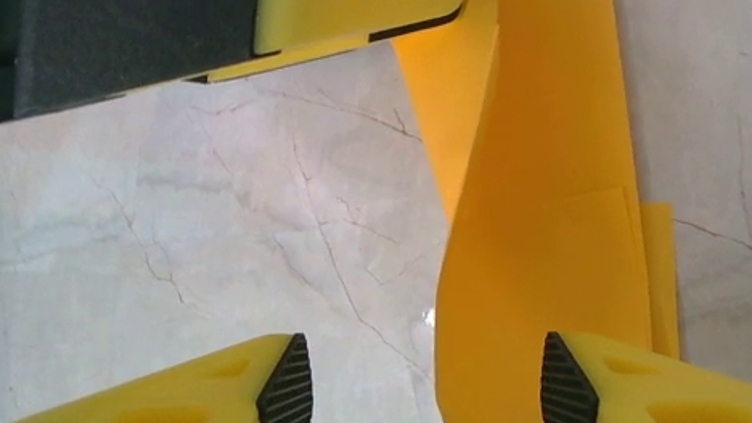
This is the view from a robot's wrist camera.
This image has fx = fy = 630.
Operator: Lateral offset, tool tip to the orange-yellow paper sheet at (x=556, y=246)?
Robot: right by 2.8 cm
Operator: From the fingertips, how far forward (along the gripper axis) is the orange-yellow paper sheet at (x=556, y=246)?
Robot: 4.1 cm
